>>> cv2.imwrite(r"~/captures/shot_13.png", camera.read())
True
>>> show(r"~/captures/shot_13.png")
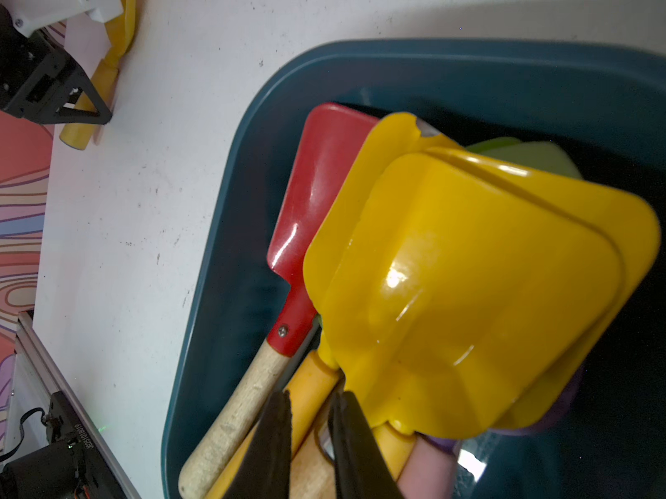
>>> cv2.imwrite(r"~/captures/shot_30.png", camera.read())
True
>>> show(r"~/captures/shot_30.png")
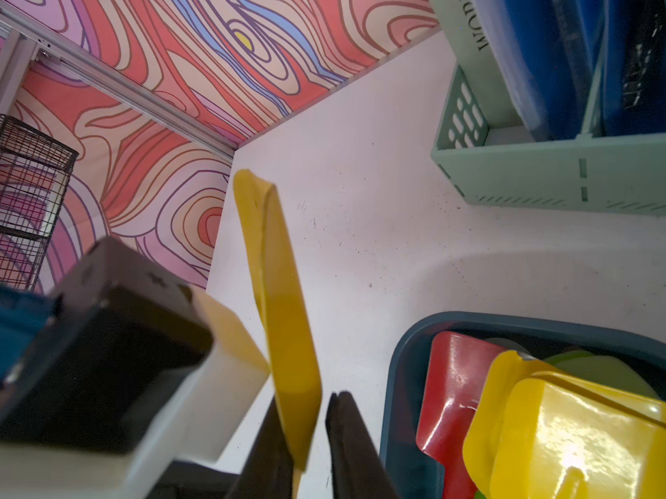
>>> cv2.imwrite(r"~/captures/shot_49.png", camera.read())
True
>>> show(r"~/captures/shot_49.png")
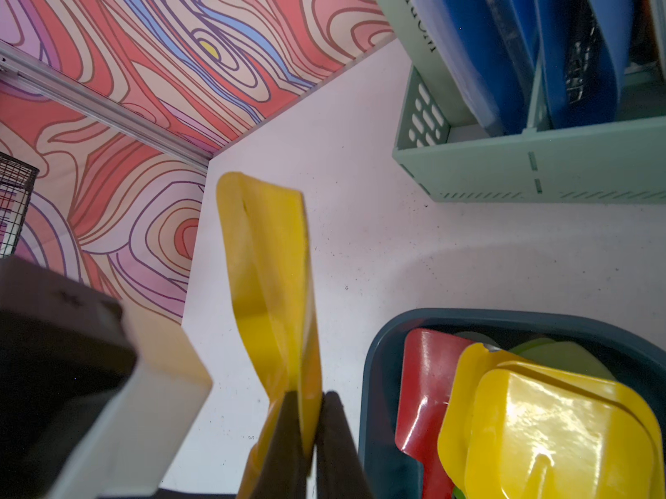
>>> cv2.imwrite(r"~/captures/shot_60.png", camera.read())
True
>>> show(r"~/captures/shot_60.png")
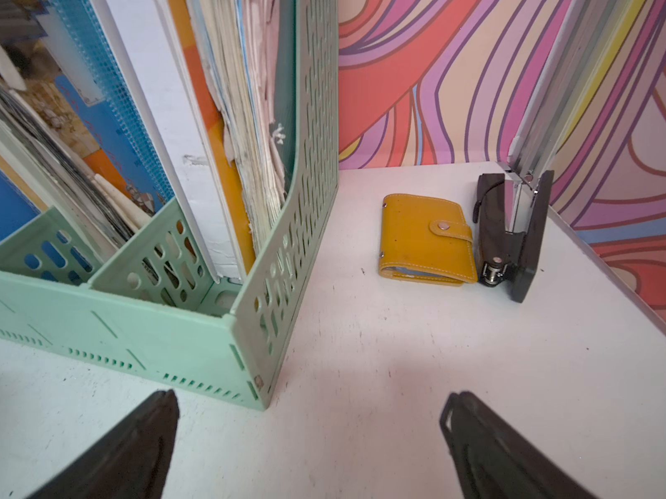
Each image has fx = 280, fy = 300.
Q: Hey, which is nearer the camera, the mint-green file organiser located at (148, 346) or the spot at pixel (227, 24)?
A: The spot at pixel (227, 24).
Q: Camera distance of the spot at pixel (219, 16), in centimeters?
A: 11.8 cm.
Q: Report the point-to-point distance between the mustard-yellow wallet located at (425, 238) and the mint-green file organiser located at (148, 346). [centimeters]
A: 23.4 cm.
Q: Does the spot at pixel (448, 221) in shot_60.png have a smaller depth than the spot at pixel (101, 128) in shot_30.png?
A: Yes.
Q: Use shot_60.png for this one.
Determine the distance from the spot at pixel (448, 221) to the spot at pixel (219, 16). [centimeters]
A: 24.7 cm.
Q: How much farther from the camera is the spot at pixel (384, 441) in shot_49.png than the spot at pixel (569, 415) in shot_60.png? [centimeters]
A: 3.9 cm.
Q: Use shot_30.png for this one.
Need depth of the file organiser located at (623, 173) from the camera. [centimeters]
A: 16.4 cm.
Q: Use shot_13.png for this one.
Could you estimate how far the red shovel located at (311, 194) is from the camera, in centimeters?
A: 13.9 cm.
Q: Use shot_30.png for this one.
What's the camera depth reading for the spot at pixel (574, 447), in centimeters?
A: 15.2 cm.
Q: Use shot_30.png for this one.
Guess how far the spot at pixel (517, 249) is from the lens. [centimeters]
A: 24.1 cm.
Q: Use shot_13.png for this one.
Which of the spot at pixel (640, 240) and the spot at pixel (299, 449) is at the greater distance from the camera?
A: The spot at pixel (299, 449).
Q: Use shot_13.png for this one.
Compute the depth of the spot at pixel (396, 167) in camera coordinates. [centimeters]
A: 9.8 cm.
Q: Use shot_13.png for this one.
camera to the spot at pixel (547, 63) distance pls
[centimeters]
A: 7.6 cm.
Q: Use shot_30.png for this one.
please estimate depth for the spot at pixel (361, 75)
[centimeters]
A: 45.2 cm.
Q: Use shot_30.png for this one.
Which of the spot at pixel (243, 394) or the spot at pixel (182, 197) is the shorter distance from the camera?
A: The spot at pixel (243, 394).
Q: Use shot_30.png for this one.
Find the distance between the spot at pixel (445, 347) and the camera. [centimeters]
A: 21.4 cm.
